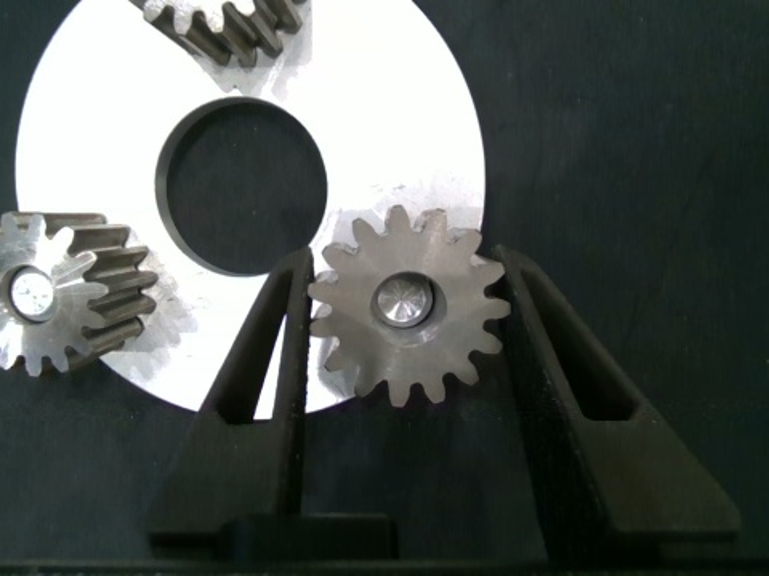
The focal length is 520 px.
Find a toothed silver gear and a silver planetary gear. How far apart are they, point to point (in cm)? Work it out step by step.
Toothed silver gear: pixel (220, 29), depth: about 12.1 cm
Silver planetary gear: pixel (407, 301), depth: about 11.2 cm
Gap in the image plane: about 7.6 cm
Depth gap = 12.1 - 11.2 = 0.9 cm
Straight-line distance = sqrt(gap in the image plane^2 + depth gap^2) = sqrt(7.6^2 + 0.9^2) = 7.7 cm
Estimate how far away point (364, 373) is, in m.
0.106
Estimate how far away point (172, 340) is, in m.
0.159
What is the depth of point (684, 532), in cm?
6.3
